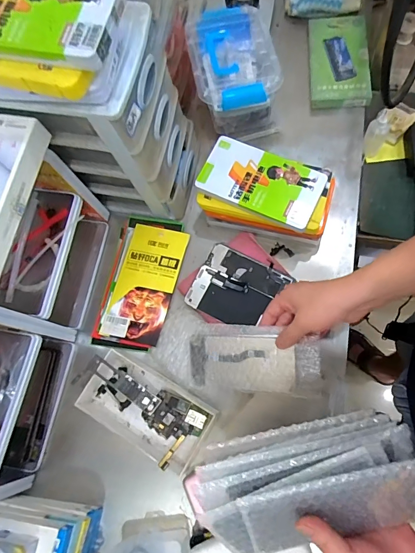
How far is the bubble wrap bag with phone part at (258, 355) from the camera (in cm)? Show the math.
Opposite edges: (190, 356), (322, 365)
Actual span ≈ 17.3 cm
Span in pixels = √((322 - 190)² + (365 - 356)²) = 132 px
Focal length ≈ 370 px
Depth = focal length × actual span / span in pixels = 370 × 17.3 / 132 = 48.5 cm
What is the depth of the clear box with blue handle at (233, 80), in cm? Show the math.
Opposite edges: (224, 8), (250, 136)
Actual span ≈ 22.0 cm
Span in pixels = √((250 - 224)² + (136 - 8)²) = 131 px
Depth = focal length × actual span / span in pixels = 370 × 22.0 / 131 = 62.1 cm
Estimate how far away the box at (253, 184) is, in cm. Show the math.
Opposite edges: (204, 163), (317, 204)
Actual span ≈ 17.8 cm
Span in pixels = √((317 - 204)² + (204 - 163)²) = 120 px
Depth = focal length × actual span / span in pixels = 370 × 17.8 / 120 = 54.9 cm
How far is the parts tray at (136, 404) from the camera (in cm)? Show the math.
Opposite edges: (90, 376), (198, 450)
Actual span ≈ 18.6 cm
Span in pixels = √((198 - 90)² + (450 - 376)²) = 131 px
Depth = focal length × actual span / span in pixels = 370 × 18.6 / 131 = 52.5 cm
